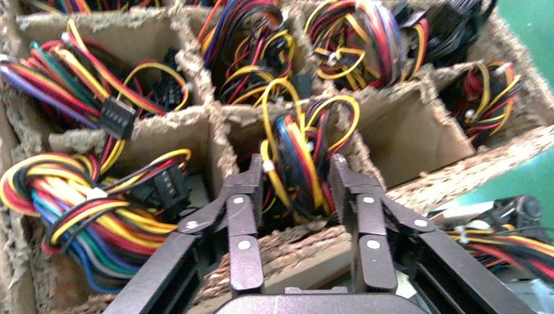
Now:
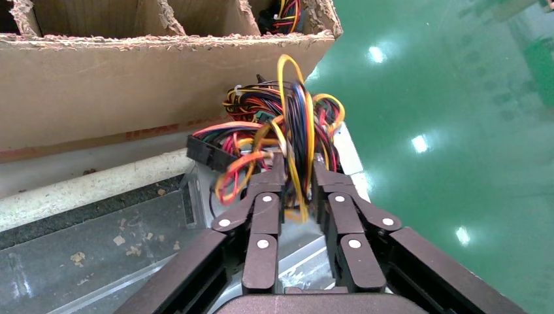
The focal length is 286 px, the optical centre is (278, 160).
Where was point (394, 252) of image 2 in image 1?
on the gripper
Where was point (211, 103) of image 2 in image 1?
hidden
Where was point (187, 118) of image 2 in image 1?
hidden
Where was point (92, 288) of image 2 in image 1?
out of view
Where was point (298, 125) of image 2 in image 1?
moved
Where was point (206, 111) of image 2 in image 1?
hidden
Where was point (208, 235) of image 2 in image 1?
on the gripper
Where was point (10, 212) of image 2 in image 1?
out of view
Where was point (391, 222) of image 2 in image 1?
on the gripper
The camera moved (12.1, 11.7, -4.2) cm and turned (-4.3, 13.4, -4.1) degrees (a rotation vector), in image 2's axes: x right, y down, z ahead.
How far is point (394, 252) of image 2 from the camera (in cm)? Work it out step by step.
Match in image 1: it moves with the camera, so can't triangulate
Depth ≈ 9.1 cm
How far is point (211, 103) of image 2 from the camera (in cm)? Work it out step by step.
Match in image 1: hidden, so can't triangulate
Depth ≈ 34.0 cm
